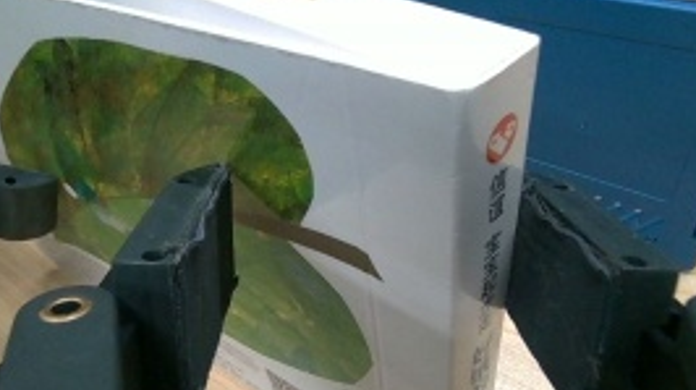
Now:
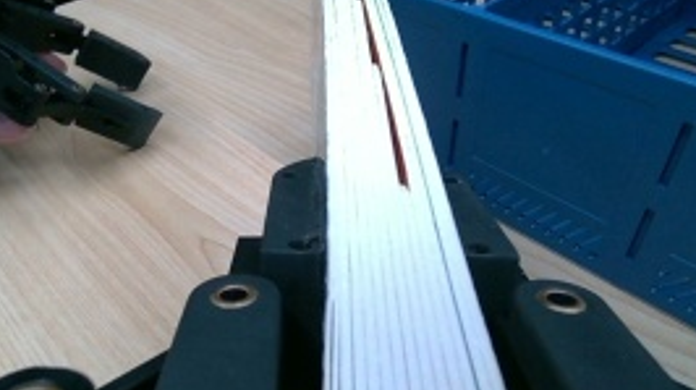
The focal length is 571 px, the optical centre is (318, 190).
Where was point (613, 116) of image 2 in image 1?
hidden
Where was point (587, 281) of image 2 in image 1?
[433, 190]
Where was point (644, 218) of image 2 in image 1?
hidden
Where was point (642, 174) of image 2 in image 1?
hidden
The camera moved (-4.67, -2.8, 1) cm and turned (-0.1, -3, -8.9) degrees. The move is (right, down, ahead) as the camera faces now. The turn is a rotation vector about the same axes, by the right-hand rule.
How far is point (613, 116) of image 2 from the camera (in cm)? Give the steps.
Match in image 1: hidden, so can't triangulate
Depth: about 19.0 cm
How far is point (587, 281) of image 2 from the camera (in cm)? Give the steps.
Match in image 1: (433, 190)
Lens distortion: small
Corrected for the turn = (433, 190) rotated by (0.1, 3, 8.9) degrees = (463, 209)
Shift in x = 463 - 587 = -124 px
Pixels from centre = 463 - 318 = 145 px
Depth = (focal length * move right - pixels from centre * move ahead) / shift = (571 * (-4.67) - 145 * 1) / (-124) = (-2666.57 - 145) / (-124) = -2811.57 / (-124) = 22.7 cm
